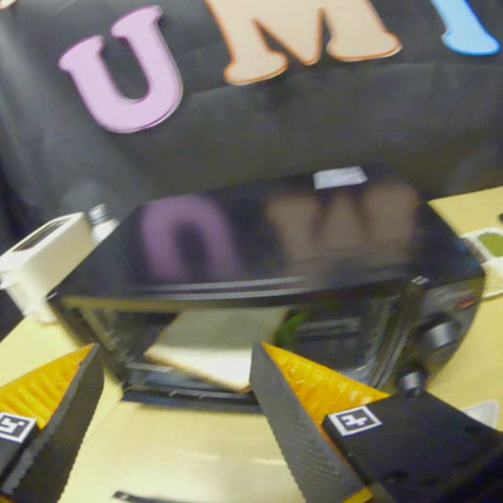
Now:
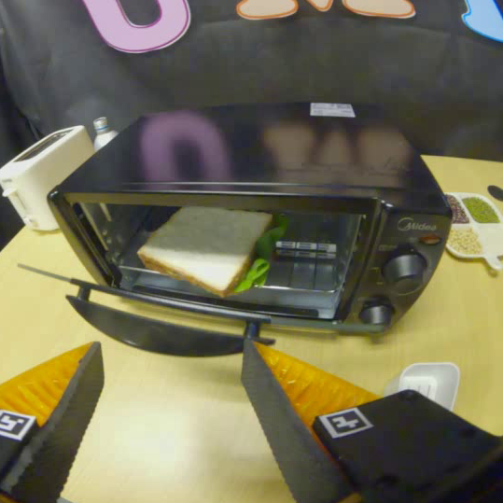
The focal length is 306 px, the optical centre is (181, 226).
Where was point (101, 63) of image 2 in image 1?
[94, 145]
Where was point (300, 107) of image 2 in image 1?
[304, 180]
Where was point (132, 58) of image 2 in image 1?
[126, 138]
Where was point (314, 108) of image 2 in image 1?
[320, 179]
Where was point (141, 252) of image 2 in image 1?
[152, 351]
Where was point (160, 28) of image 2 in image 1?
[152, 102]
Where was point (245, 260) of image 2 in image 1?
hidden
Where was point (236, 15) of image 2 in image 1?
[226, 81]
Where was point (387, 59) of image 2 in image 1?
[380, 106]
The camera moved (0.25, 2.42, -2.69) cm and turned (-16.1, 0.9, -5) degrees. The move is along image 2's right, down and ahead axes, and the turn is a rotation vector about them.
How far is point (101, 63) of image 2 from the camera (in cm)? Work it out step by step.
Same point in image 1: (94, 145)
Lens distortion: too large to triangulate
Depth by eye ≈ 66.7 cm
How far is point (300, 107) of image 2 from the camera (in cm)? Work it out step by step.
Same point in image 1: (304, 180)
Lens distortion: too large to triangulate
Depth by eye ≈ 30.4 cm
